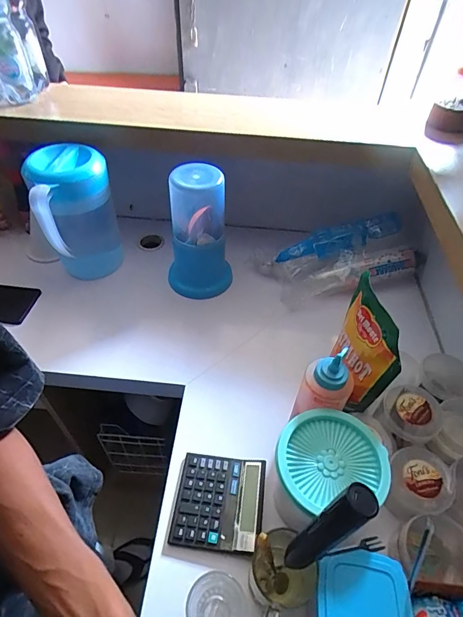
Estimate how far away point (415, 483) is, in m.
0.533
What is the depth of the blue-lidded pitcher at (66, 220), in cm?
79.7
